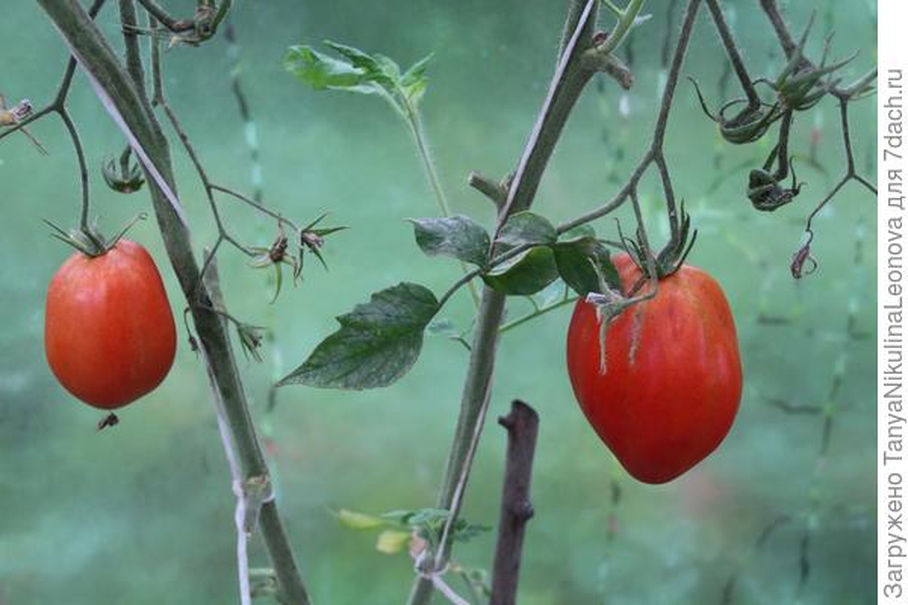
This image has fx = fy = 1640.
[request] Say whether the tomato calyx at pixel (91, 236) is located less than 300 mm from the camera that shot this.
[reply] No.
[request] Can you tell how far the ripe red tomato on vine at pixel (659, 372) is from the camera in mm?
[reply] 579 mm.
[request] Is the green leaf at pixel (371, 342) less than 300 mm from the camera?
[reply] No.
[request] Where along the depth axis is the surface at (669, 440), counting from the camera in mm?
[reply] 585 mm.
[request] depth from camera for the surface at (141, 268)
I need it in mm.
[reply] 650 mm.
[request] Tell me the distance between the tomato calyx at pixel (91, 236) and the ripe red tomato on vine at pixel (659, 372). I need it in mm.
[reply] 235 mm.
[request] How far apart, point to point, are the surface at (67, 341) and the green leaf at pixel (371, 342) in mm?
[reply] 134 mm.
